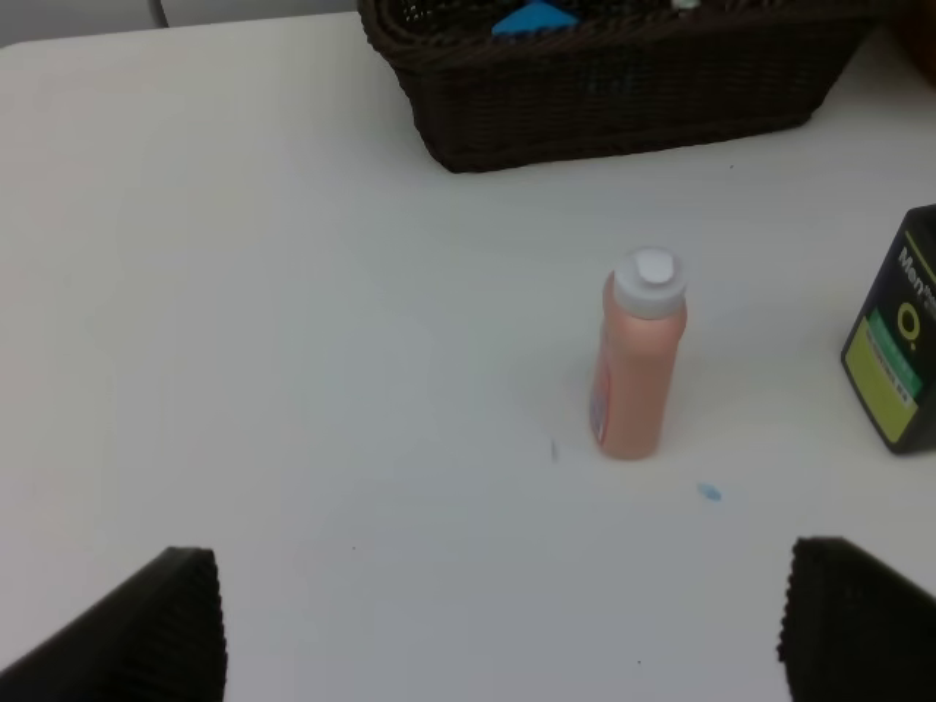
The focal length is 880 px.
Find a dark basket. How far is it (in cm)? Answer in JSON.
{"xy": [645, 76], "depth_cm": 51.5}
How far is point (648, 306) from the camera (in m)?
0.343
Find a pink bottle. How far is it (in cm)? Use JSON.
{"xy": [645, 291], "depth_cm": 34.1}
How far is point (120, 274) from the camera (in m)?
0.518
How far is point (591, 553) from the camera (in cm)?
39.0
